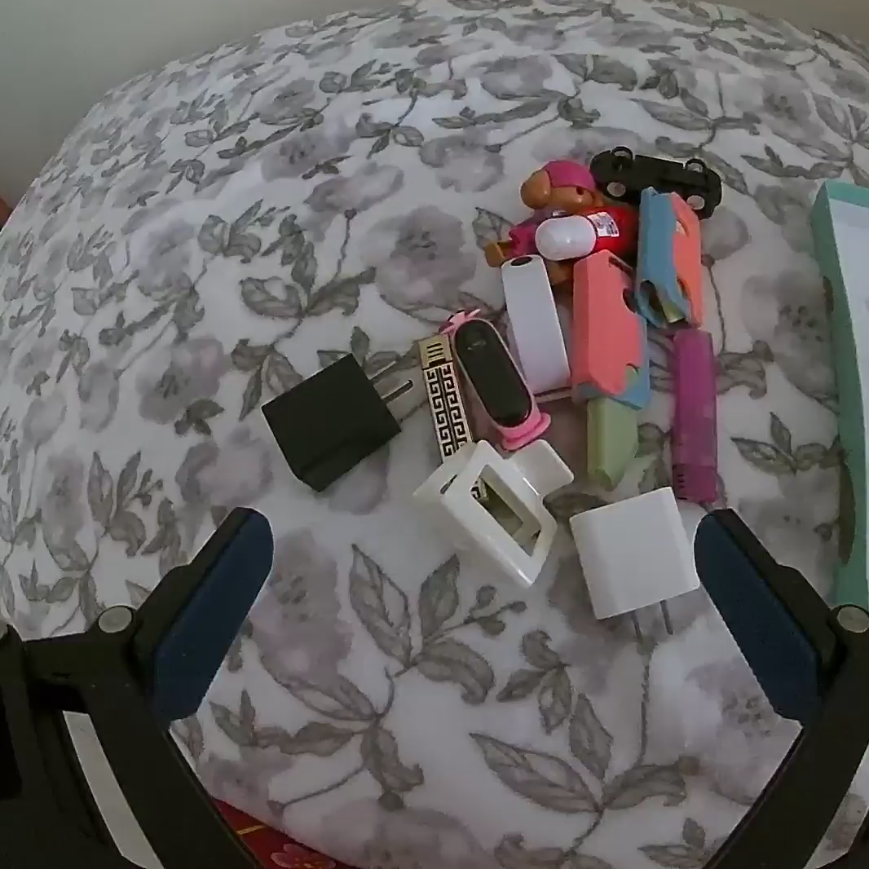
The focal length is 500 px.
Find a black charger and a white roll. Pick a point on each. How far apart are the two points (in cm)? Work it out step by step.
Black charger: at (330, 434), depth ≈ 21.1 cm
White roll: at (536, 324), depth ≈ 19.9 cm
Gap across the image ≈ 9.9 cm
Depth gap = 21.1 − 19.9 = 1.2 cm
Straight-line distance = √(gap across the image² + depth gap²) = √(9.9² + 1.2²) = 10.0 cm
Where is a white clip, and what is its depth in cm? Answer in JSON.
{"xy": [487, 523], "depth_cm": 17.2}
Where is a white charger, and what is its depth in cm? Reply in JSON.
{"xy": [634, 562], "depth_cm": 16.9}
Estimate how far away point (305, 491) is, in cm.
22.8
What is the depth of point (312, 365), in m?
0.258
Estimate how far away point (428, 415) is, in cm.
23.6
